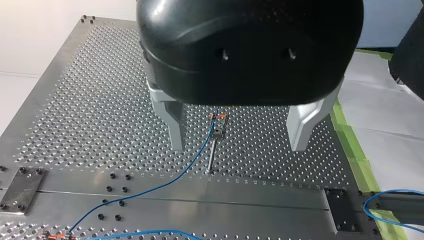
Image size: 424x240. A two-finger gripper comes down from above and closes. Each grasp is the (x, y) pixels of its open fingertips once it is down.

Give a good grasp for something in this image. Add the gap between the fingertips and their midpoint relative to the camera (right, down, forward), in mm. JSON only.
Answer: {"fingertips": [[205, 125], [231, 130]], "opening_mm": 50, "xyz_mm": [6, -3, 576]}

